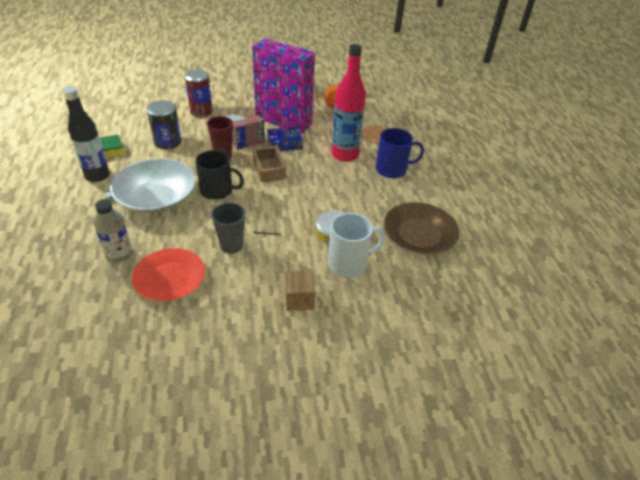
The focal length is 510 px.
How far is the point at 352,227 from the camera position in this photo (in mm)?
1077

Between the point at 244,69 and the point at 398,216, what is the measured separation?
33.28 inches

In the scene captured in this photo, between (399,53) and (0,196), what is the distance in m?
1.36

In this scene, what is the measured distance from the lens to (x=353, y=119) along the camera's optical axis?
50.10 inches

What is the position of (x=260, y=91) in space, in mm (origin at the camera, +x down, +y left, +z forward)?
(-415, 165, 1420)

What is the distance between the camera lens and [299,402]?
86.7cm

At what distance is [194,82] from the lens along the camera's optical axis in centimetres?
139.7

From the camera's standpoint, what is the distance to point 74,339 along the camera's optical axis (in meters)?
0.94

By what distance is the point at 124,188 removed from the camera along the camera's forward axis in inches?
47.73

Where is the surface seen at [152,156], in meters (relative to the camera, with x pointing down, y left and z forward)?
(-0.218, 0.437, 1.338)

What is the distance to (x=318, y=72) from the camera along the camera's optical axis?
5.634 ft

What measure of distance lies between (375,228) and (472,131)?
2.133 feet

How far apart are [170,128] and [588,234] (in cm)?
107.0

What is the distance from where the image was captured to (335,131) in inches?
51.91

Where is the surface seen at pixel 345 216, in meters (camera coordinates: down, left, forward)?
(-0.050, -0.053, 1.053)

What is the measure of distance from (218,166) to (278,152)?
16.2 cm

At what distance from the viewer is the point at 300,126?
4.698ft
